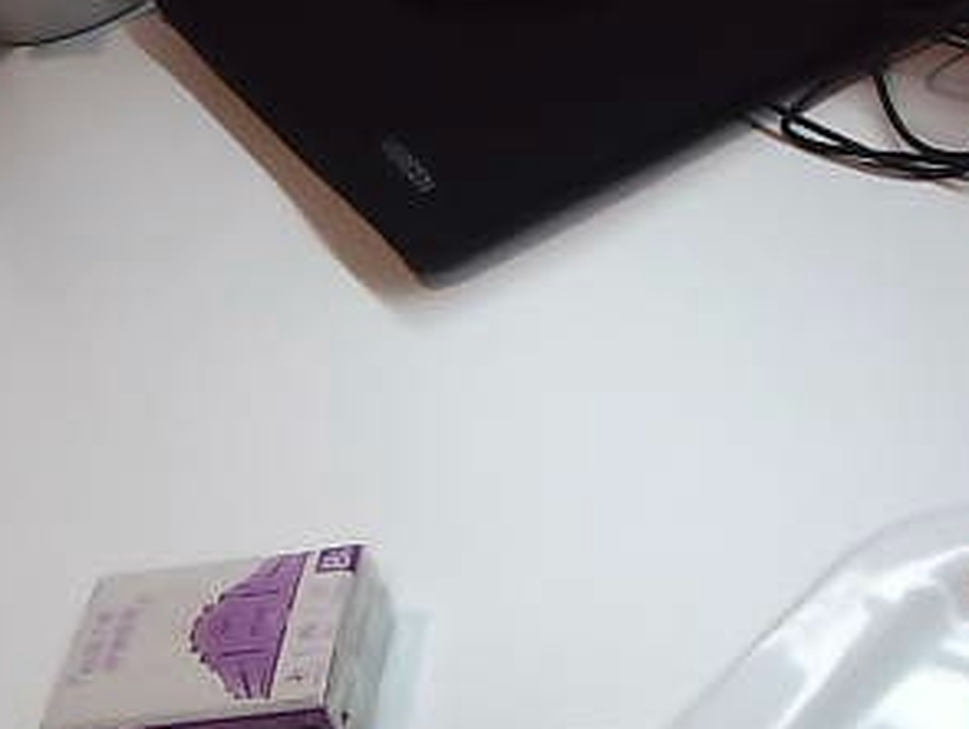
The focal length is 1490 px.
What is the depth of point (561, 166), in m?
0.493
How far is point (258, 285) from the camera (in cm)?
52.8
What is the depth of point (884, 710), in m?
0.309
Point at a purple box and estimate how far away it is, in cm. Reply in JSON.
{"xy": [205, 667], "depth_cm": 35.2}
